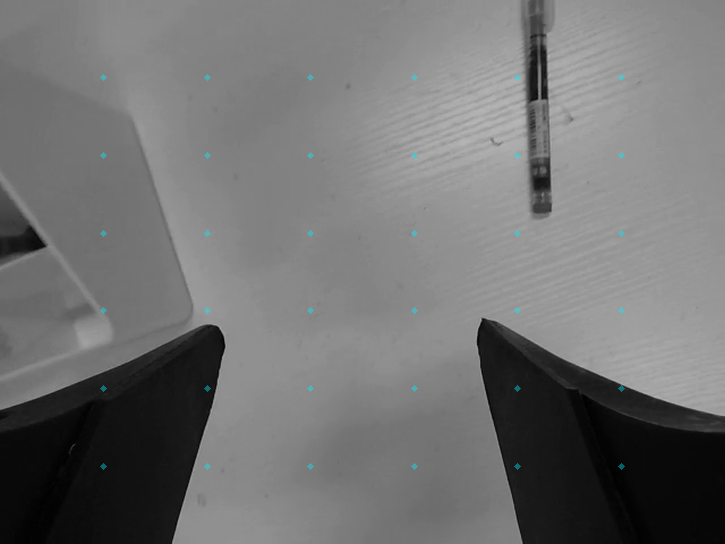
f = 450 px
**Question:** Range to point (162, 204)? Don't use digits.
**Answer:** twenty-nine centimetres

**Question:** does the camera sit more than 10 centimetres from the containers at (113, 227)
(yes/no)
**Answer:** yes

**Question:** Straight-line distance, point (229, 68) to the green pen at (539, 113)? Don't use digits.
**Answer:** eighteen centimetres

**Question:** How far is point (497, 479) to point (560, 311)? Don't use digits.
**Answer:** ten centimetres

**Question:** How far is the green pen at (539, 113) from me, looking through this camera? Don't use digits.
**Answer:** twenty-three centimetres

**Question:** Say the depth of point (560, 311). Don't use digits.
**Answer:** twenty-four centimetres

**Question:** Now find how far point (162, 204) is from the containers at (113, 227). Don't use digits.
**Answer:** five centimetres

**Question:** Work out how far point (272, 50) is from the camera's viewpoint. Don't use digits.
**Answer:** twenty-seven centimetres

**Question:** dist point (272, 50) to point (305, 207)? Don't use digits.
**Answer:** ten centimetres

